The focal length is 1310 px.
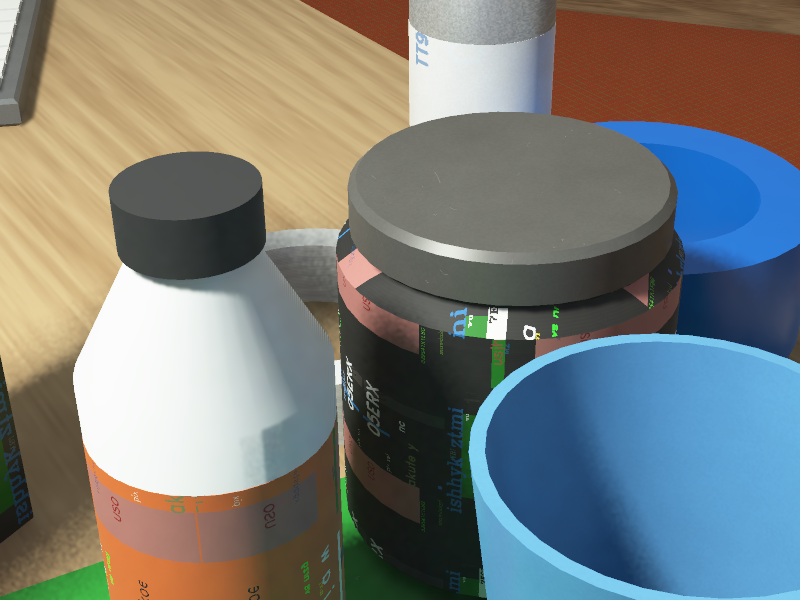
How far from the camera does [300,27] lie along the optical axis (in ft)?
2.42

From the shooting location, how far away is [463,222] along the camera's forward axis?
0.31 metres

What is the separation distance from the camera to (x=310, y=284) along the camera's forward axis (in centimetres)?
48.6

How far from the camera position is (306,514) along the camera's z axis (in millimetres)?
280

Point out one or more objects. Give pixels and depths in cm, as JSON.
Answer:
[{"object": "bottle", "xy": [208, 399], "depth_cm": 25.7}]

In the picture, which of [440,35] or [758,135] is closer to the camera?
[440,35]

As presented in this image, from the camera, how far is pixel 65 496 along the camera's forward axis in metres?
0.40

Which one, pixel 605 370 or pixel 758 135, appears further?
pixel 758 135

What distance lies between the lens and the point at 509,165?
1.099ft

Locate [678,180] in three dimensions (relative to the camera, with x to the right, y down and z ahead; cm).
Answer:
(10.4, -4.4, 48.9)

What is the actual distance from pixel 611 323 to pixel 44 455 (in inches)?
7.79

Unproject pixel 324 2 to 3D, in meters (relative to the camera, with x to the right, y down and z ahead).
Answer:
(-0.173, -0.682, 3.008)

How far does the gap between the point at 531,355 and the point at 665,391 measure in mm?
38

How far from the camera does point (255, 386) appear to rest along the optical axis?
260 mm

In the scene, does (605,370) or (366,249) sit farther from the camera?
(366,249)

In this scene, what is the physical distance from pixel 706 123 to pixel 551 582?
7.529ft

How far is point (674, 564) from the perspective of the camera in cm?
29.5

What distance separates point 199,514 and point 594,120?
7.341 feet
